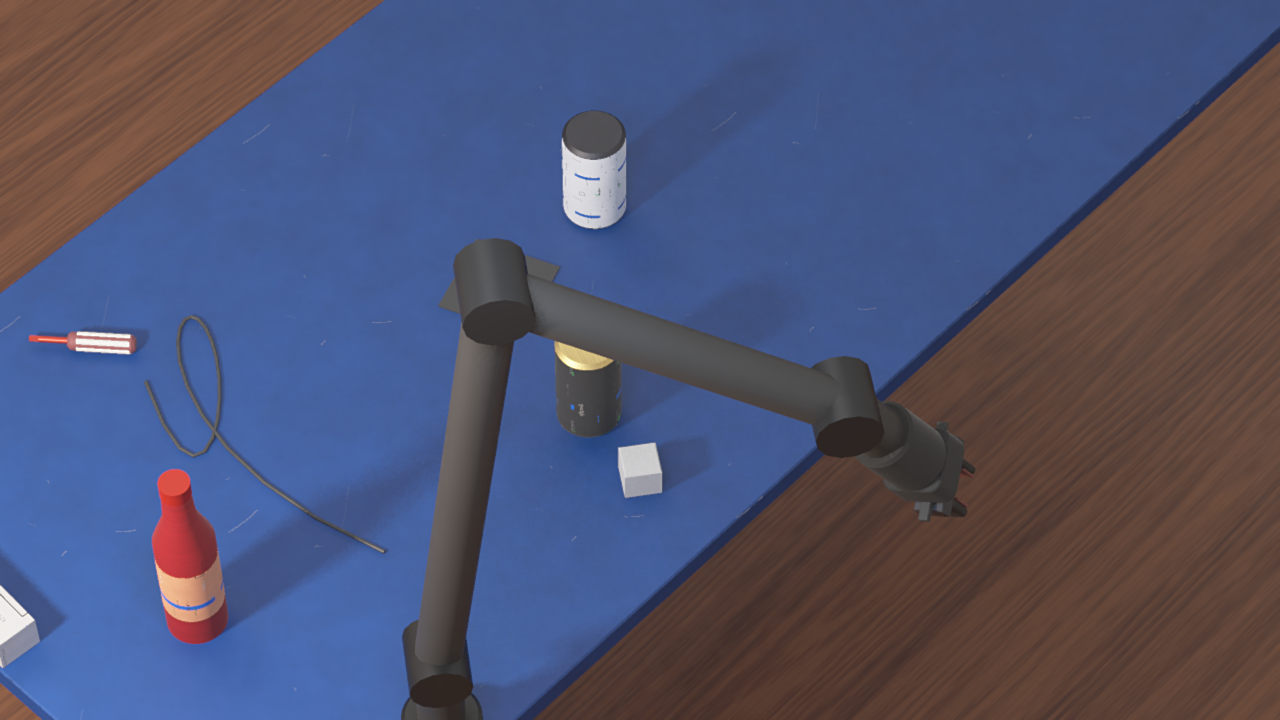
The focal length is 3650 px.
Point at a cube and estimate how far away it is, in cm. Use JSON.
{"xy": [640, 470], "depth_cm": 362.0}
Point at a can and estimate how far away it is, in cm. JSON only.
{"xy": [586, 391], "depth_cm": 362.2}
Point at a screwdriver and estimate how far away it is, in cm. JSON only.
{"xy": [93, 342], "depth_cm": 373.7}
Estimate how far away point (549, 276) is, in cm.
381.0
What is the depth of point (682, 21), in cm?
402.6
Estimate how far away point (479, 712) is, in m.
3.46
